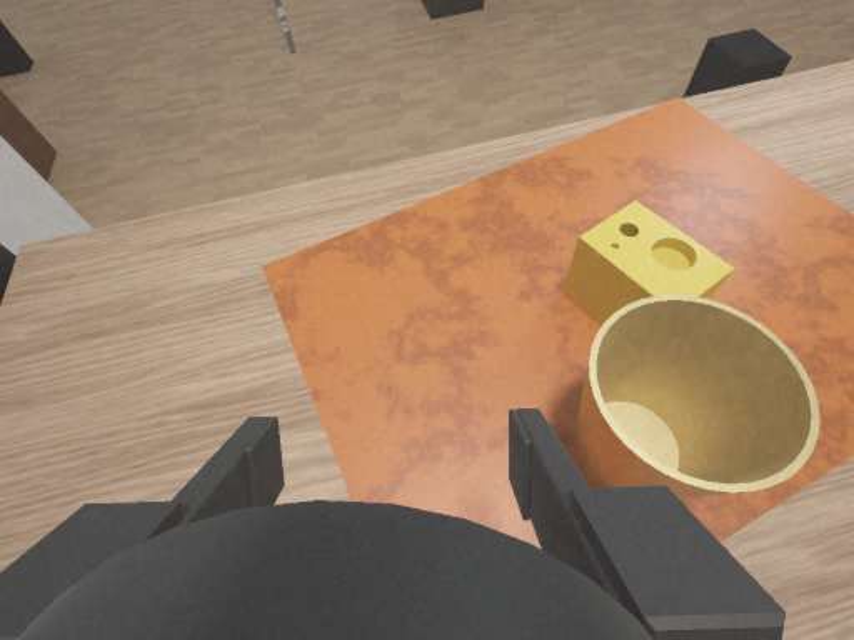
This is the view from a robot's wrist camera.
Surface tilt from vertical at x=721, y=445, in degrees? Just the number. 8
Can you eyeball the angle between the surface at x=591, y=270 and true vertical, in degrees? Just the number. 0
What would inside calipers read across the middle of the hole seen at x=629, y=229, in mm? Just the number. 12
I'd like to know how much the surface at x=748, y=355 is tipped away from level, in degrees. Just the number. 82
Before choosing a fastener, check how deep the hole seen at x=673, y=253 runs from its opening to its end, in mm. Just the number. 10
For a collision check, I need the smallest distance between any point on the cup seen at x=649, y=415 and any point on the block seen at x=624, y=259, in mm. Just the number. 22
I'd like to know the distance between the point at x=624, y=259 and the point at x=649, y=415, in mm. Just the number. 101
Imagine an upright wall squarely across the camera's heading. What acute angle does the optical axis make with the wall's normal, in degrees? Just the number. 58
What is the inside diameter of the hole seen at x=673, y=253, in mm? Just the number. 27
